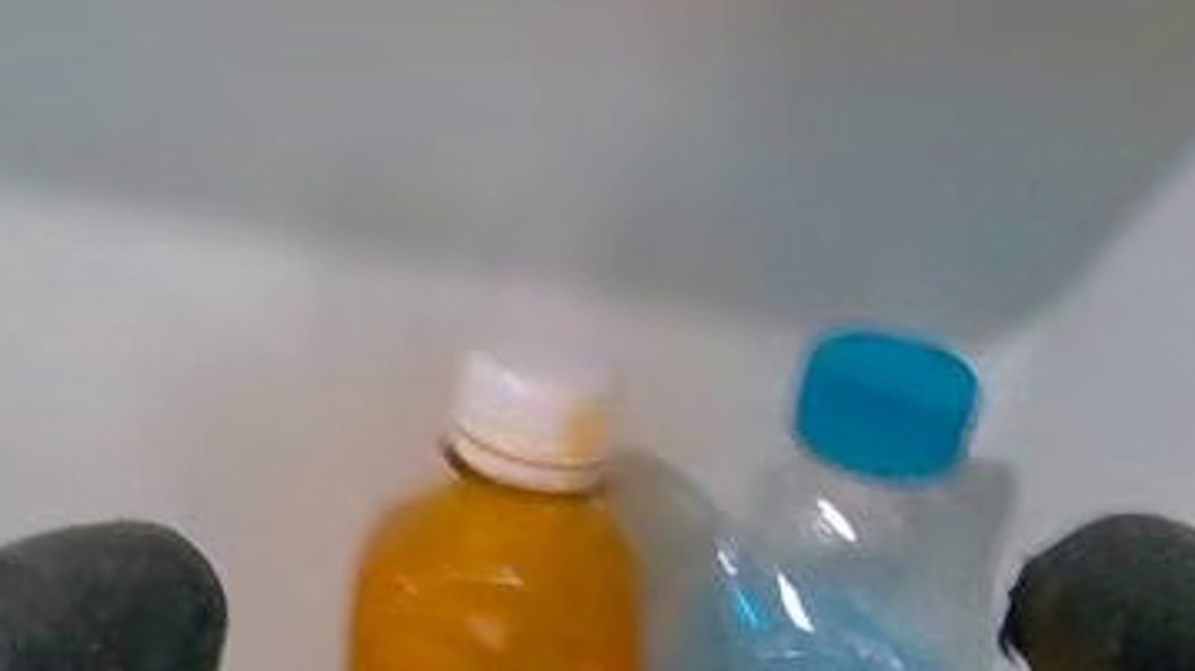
**Question:** Can you confirm whether the white cap at (532,425) is narrower than 2 inches?
**Answer:** yes

**Question:** In image coordinates, must the orange juice bottle move up or down to reach the white cap at (532,425)?
**Answer:** up

